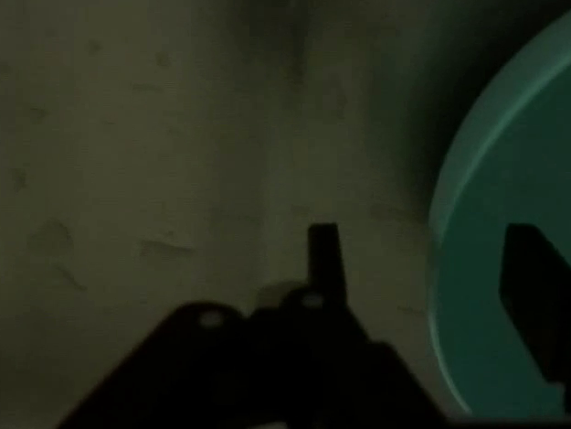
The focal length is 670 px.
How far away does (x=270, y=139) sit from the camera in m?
0.223

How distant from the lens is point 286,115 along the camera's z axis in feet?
0.720

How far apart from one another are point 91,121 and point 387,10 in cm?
10.1

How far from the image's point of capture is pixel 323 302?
0.126 metres

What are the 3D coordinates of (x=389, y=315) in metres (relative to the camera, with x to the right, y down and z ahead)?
(0.040, 0.038, 0.257)

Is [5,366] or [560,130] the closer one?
[560,130]

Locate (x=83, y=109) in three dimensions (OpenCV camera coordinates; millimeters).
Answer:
(-65, -34, 216)

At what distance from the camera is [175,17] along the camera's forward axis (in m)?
0.204

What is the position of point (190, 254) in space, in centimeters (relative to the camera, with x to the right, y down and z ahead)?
(-3.4, 1.4, 24.2)

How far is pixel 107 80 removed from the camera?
21.2 cm

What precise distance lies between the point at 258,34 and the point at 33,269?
11.7 centimetres

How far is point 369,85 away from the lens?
216 millimetres

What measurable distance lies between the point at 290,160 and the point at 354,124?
25 millimetres

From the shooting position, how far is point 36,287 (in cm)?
24.6

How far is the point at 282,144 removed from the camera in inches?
8.82

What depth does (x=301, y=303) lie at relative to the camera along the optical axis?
4.94 inches

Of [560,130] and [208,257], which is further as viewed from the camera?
[208,257]

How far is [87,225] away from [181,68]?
6.6cm

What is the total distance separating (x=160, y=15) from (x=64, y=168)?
6.2 cm

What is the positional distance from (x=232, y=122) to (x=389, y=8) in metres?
0.062
